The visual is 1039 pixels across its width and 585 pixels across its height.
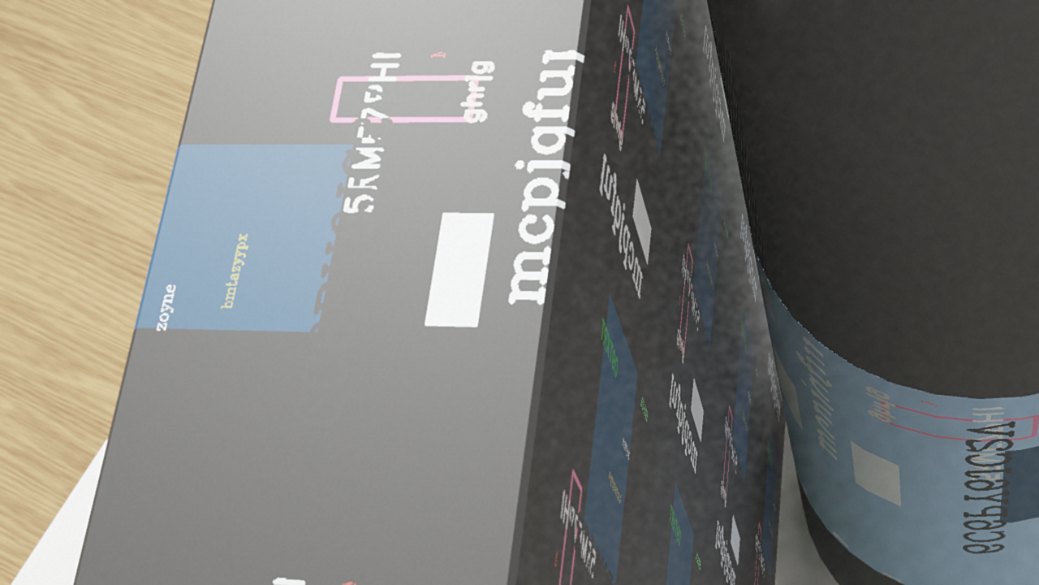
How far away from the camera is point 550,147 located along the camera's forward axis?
221mm

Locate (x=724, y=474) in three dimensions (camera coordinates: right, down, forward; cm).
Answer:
(4.2, 3.7, 37.0)

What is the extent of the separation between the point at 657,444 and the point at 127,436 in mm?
100

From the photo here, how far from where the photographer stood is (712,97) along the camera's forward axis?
1.123 ft

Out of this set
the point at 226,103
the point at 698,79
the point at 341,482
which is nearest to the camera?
the point at 341,482

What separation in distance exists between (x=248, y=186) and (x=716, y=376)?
0.150m

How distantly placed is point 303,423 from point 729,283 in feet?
0.579

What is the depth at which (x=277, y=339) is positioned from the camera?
8.51 inches

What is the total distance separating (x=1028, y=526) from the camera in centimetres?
38.5

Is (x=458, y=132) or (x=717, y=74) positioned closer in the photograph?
(x=458, y=132)

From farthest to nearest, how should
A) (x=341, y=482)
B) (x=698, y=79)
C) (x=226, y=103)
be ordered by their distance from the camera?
(x=698, y=79) > (x=226, y=103) > (x=341, y=482)

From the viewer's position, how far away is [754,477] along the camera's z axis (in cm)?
42.5

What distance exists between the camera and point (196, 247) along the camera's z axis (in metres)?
0.224

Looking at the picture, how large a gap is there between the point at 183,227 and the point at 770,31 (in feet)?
0.308

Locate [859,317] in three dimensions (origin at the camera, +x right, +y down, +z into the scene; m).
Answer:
(0.058, 0.004, 0.315)

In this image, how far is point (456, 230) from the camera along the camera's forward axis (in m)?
0.218

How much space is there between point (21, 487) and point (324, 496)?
49.45 inches

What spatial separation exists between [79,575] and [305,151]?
58 millimetres

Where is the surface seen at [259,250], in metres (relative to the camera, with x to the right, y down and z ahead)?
(-0.032, -0.005, 0.222)

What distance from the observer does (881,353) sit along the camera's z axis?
32.3cm

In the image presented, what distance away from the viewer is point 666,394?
29.5cm

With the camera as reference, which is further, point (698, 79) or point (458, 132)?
point (698, 79)
